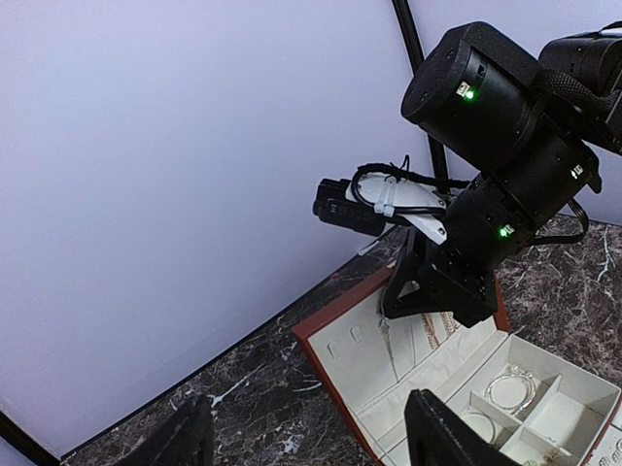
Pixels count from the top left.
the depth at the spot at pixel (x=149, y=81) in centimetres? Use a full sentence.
The distance between the lens and the spot at pixel (x=149, y=81) is 44.8 cm.

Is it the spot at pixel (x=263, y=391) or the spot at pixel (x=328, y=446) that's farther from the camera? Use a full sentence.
Depth comparison of the spot at pixel (x=263, y=391) and the spot at pixel (x=328, y=446): the farther is the spot at pixel (x=263, y=391).

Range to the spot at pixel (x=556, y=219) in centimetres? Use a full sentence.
In camera coordinates, the spot at pixel (x=556, y=219) has a depth of 58.5 cm.

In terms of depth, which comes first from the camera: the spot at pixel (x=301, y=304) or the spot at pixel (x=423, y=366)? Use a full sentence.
Between the spot at pixel (x=423, y=366) and the spot at pixel (x=301, y=304), the nearer to the camera turns out to be the spot at pixel (x=423, y=366).

